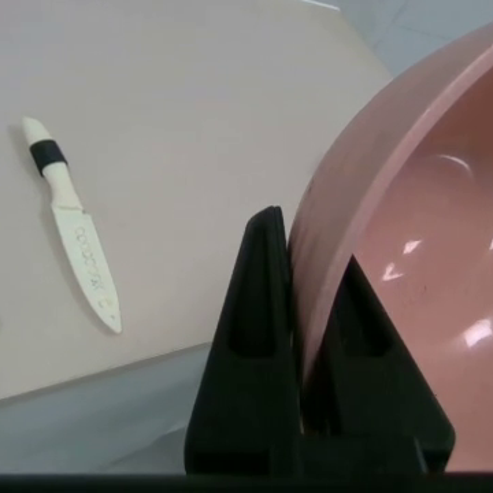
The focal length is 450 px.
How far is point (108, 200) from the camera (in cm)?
38.7
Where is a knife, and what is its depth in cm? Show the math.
Location: (80, 240)
Edge pixels: (59, 229), (91, 218)
Size in pixels = sqrt((91 - 59)**2 + (229 - 218)**2) = 34 px
True size ~ 2.6 cm
Depth = focal length * true size / size in pixels = 450 * 2.6 / 34 = 34.4 cm
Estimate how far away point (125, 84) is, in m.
0.496
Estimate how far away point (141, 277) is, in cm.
35.5
